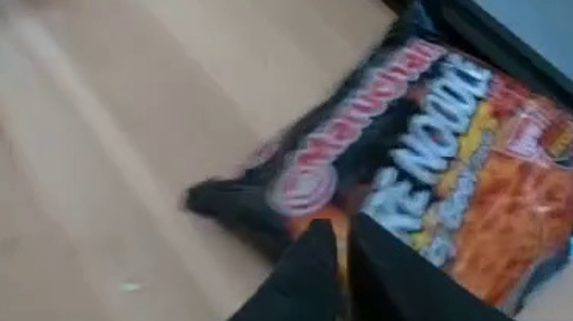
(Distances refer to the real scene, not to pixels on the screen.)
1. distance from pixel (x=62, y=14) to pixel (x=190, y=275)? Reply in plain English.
approx 15.0 centimeters
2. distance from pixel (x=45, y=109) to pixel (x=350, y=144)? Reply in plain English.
approx 14.1 centimeters
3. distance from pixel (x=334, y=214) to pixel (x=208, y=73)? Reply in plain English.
approx 10.5 centimeters
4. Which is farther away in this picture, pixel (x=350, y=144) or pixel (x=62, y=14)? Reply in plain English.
Pixel (x=62, y=14), it's more distant.
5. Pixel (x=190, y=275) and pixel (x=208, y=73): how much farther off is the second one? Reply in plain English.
That's about 4.1 centimeters.
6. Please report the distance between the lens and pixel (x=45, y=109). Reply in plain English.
That's 22.9 centimeters.
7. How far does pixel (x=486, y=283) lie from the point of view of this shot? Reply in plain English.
Somewhere near 16.5 centimeters.
